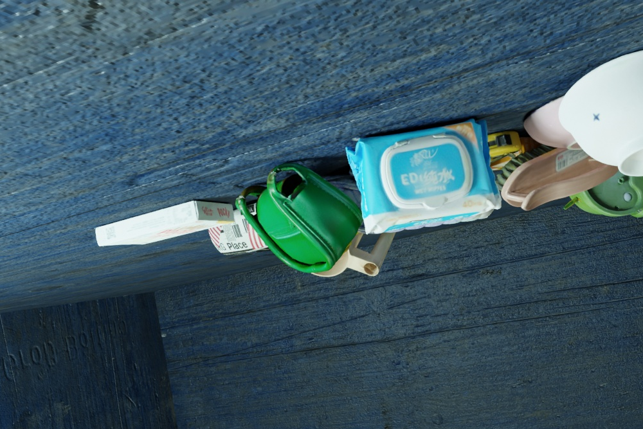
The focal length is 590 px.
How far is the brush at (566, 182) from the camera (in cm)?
68.9
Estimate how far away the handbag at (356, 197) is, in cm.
72.7
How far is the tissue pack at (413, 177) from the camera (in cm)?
56.4
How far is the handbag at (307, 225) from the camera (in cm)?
64.6
